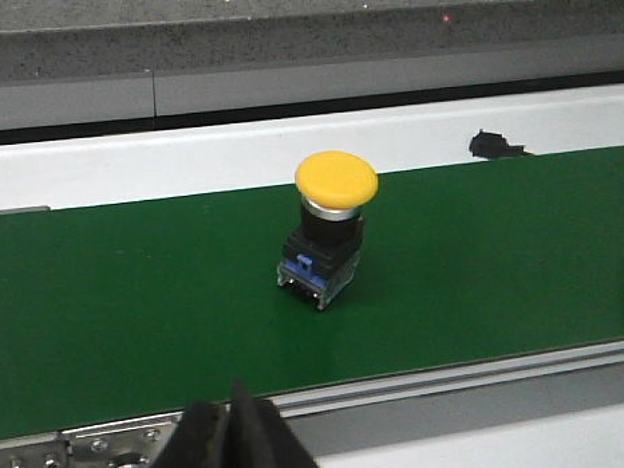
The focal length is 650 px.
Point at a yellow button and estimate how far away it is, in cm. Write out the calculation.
Pixel: (335, 180)
Opposite edges: (296, 179), (378, 179)
Size in pixels = 378 - 296 = 82 px
Actual size: about 3.6 cm
Distance from the camera = focal length * actual size / size in pixels = 650 * 3.6 / 82 = 28.5 cm
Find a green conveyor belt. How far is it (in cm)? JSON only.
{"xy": [79, 315], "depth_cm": 33.8}
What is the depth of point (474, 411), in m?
0.380
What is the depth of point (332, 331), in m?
0.334
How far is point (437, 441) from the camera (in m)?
0.371
